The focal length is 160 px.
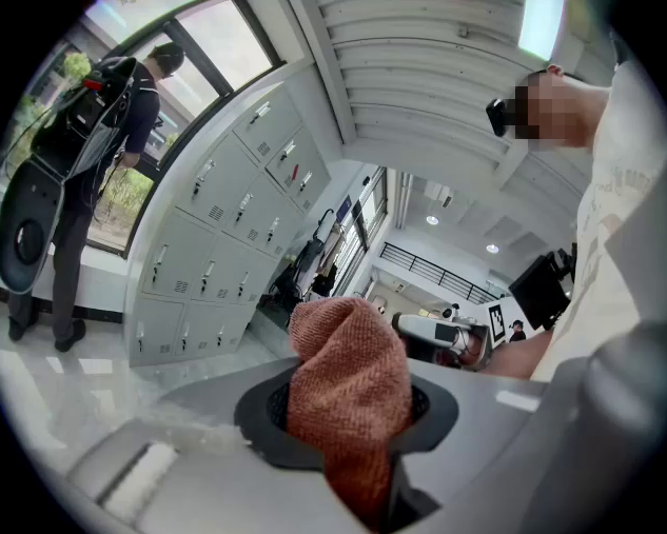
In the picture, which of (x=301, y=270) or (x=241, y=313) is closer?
(x=241, y=313)

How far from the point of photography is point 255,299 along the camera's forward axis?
46.83 inches

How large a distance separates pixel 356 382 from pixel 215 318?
1.229 m

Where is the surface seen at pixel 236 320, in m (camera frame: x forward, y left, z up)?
(1.086, 0.751, -0.413)

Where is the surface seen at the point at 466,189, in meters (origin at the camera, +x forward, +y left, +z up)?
(1.217, -1.323, 0.794)

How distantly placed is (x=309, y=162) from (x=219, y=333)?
143.3 centimetres

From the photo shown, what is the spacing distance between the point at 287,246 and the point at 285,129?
849 millimetres

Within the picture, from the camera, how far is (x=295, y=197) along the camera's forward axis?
3.695ft

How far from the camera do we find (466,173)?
1.177 m

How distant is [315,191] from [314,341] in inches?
54.88

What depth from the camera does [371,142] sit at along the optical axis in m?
1.588

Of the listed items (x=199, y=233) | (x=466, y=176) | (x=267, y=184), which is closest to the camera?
(x=199, y=233)

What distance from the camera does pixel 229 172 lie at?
2.169 ft

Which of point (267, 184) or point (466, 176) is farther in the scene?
point (466, 176)

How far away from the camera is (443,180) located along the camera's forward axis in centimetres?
131.0

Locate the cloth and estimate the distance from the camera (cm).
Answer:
[350, 360], 5.4 cm

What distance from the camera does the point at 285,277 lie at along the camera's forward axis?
1.828 metres

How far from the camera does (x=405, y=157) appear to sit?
144.8 centimetres
